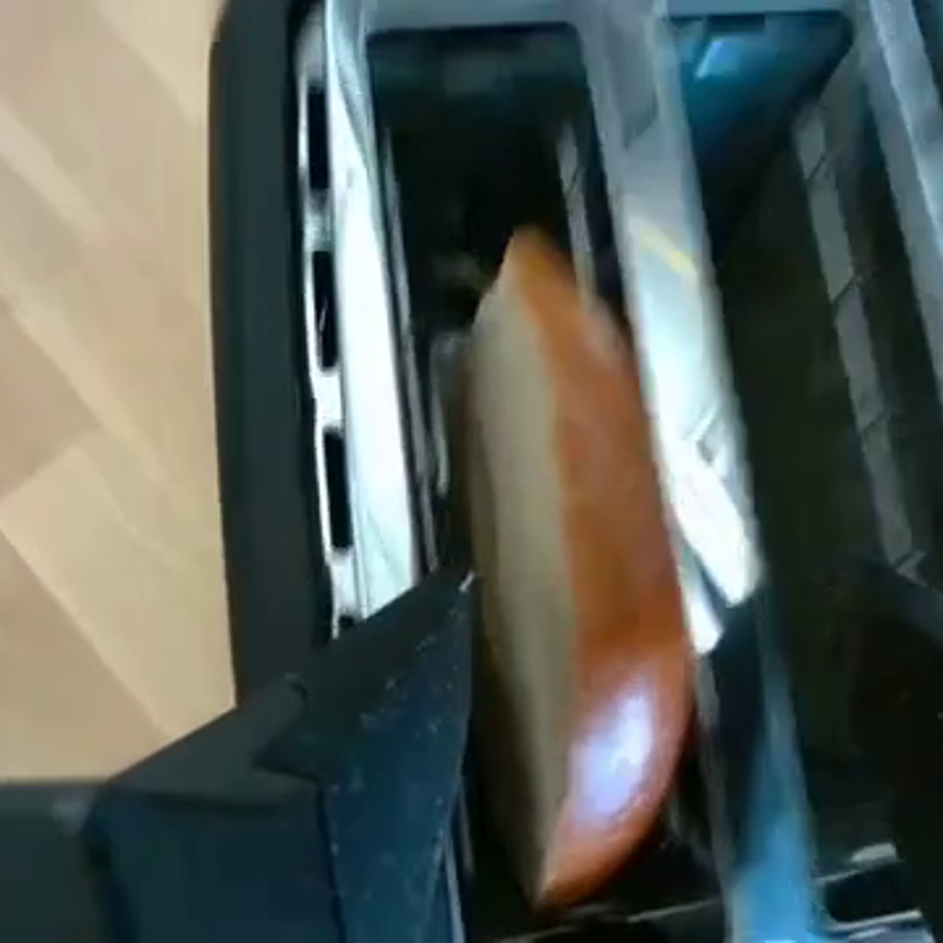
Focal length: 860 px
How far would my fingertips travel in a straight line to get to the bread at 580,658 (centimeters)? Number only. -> 1.1
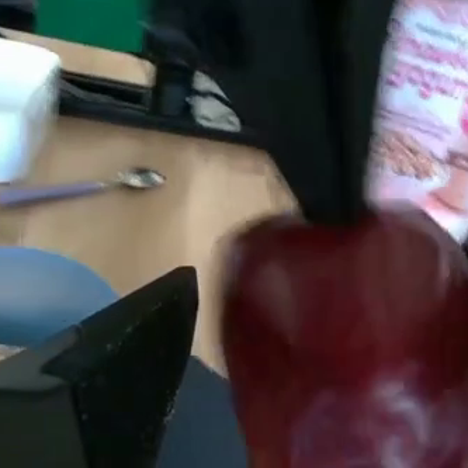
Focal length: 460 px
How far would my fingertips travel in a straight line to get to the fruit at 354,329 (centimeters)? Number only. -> 2.2
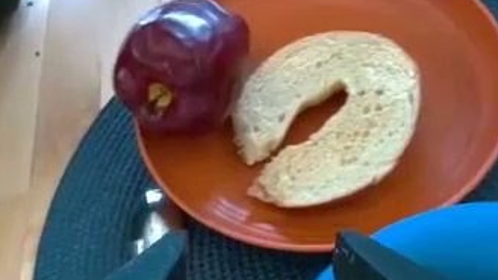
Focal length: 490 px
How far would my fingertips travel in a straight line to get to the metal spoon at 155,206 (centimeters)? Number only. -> 17.2
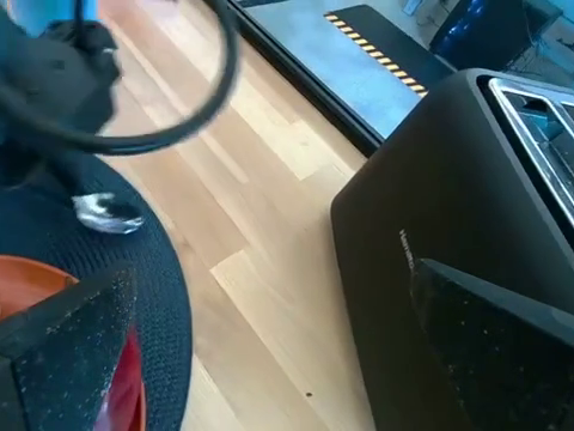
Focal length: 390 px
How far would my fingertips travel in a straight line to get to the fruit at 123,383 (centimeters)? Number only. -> 13.4
